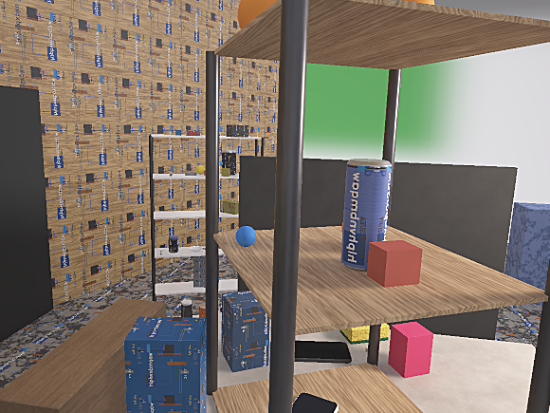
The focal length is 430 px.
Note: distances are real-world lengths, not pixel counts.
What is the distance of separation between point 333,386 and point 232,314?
0.709 ft

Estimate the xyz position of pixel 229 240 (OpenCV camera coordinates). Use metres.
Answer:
(-0.069, 0.051, 0.640)

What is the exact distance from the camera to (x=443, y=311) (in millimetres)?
421

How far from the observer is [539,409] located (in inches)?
19.05

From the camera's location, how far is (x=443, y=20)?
382 mm

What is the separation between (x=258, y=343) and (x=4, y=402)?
46.39 inches

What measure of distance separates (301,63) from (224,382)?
2.044ft

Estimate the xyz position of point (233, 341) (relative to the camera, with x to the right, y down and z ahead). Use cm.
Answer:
(-7.5, 24.5, 78.1)

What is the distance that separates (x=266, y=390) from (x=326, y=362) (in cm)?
15.2

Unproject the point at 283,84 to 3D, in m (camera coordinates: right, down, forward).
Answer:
(0.006, -0.091, 0.321)

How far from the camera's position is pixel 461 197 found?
1.129m

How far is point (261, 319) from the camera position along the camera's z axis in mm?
795

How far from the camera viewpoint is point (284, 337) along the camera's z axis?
0.357 m

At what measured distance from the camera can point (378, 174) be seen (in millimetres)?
497

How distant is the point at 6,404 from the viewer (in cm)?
145.8

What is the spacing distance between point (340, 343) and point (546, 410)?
450mm

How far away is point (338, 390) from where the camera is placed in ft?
2.435
